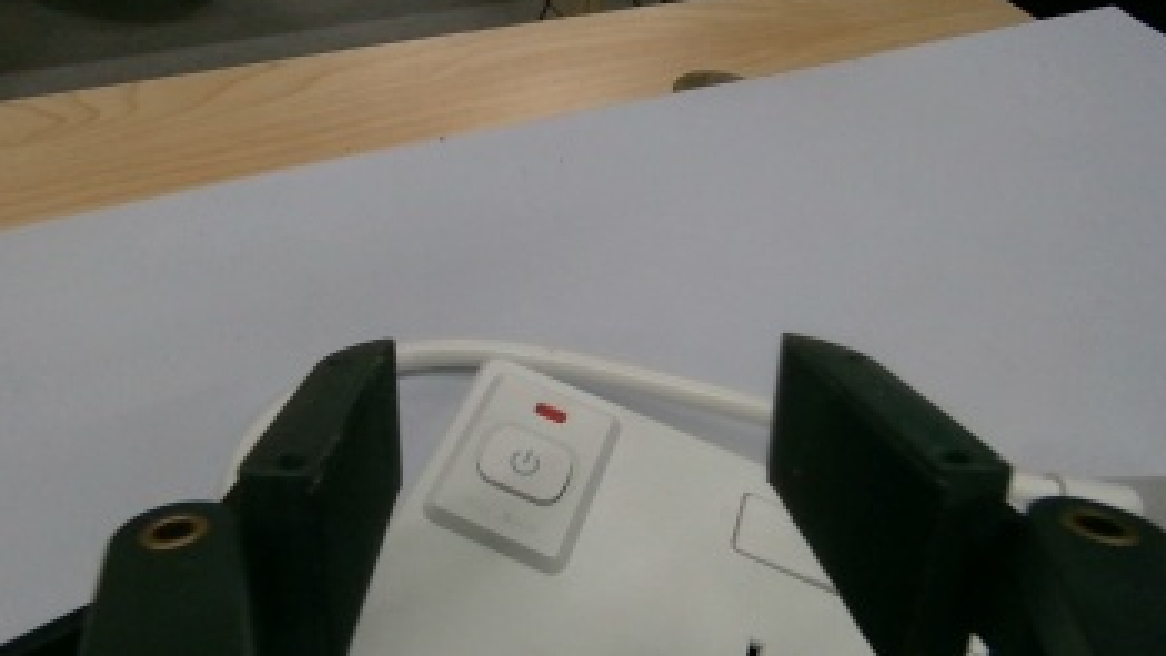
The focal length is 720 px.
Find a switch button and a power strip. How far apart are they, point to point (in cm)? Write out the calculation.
Switch button: at (524, 461), depth ≈ 14.3 cm
Power strip: at (604, 607), depth ≈ 12.9 cm
Gap across the image ≈ 2.8 cm
Depth gap = 14.3 - 12.9 = 1.4 cm
Distance = √(gap across the image² + depth gap²) = √(2.8² + 1.4²) = 3.1 cm
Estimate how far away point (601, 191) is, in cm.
24.0
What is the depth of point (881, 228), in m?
0.247
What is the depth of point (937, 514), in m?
0.069
